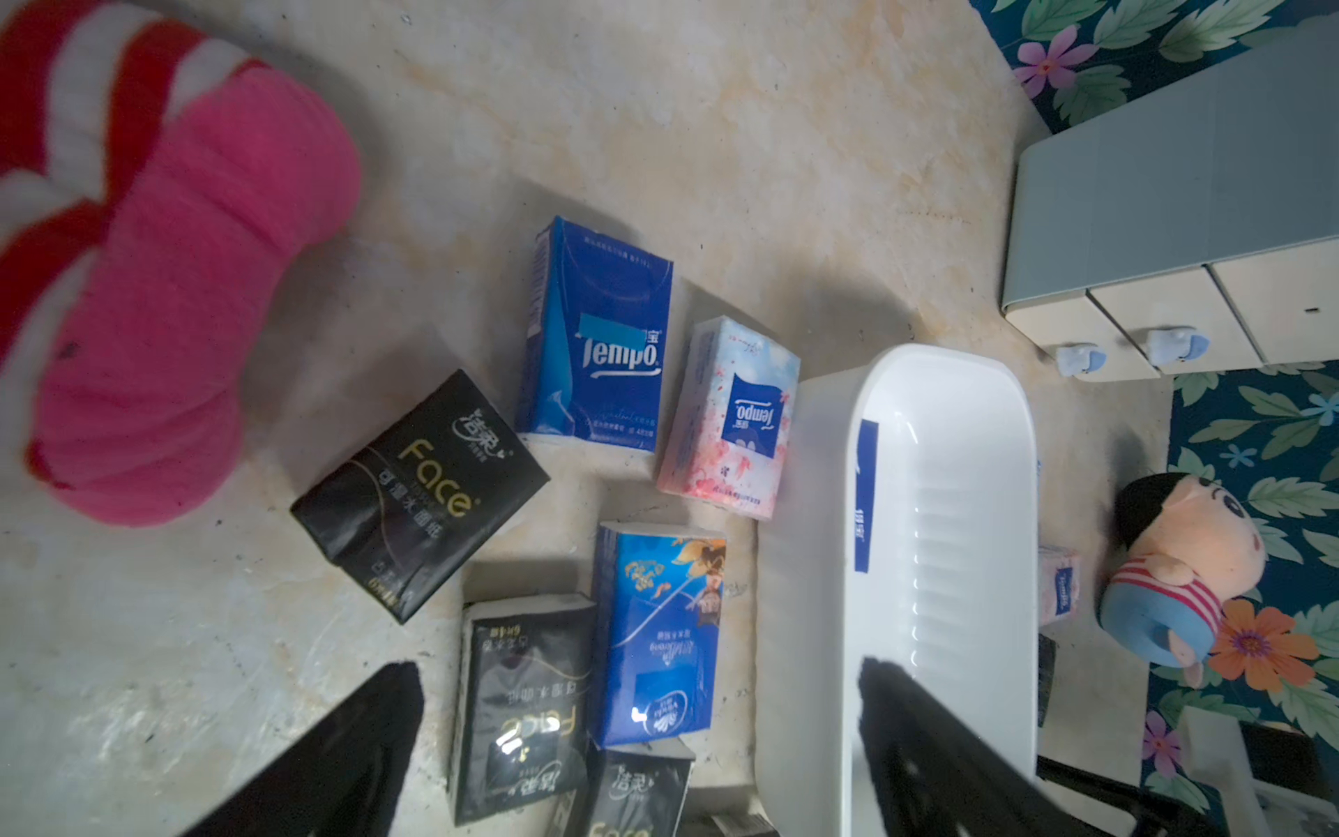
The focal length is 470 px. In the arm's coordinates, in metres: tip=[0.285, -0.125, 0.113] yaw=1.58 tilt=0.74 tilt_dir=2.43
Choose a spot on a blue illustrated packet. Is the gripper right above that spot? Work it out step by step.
Blue illustrated packet: pixel (657, 565)
Where the gripper would land: (514, 576)
Offset right in the image ≈ 0.046 m
Offset up in the image ≈ 0.004 m
Image right, in the arm's axes = (cos(yaw), sin(yaw)) = (cos(1.58), sin(1.58)) = (-0.009, 1.000)
Image up, in the arm's axes = (-sin(yaw), cos(yaw)) = (-1.000, -0.009)
Move = offset right × image right + offset up × image up = 0.046 × (-0.009, 1.000) + 0.004 × (-1.000, -0.009) = (-0.004, 0.046) m
New position = tip + move = (0.285, -0.125) + (-0.004, 0.046) = (0.281, -0.079) m
Distance to move = √((-0.004)² + 0.046²) = 0.046 m
Lined up (within 0.02 m)? 0.046 ≥ 0.02, so no
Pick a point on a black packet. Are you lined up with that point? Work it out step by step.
Black packet: pixel (429, 489)
Where the gripper would land: (514, 576)
Offset right in the image ≈ -0.034 m
Offset up in the image ≈ 0.033 m
Image right, in the arm's axes = (cos(yaw), sin(yaw)) = (cos(1.58), sin(1.58)) = (-0.009, 1.000)
Image up, in the arm's axes = (-sin(yaw), cos(yaw)) = (-1.000, -0.009)
Move = offset right × image right + offset up × image up = -0.034 × (-0.009, 1.000) + 0.033 × (-1.000, -0.009) = (-0.033, -0.034) m
New position = tip + move = (0.285, -0.125) + (-0.033, -0.034) = (0.252, -0.159) m
Distance to move = √((-0.033)² + (-0.034)²) = 0.047 m
Lined up (within 0.02 m)? 0.047 ≥ 0.02, so no
